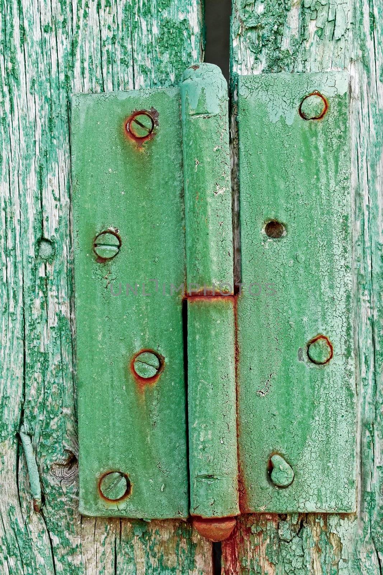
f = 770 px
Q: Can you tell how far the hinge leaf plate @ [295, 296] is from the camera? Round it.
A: 0.20 meters
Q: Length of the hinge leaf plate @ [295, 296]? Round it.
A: 0.11 meters
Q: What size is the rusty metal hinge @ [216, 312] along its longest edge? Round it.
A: 0.12 meters
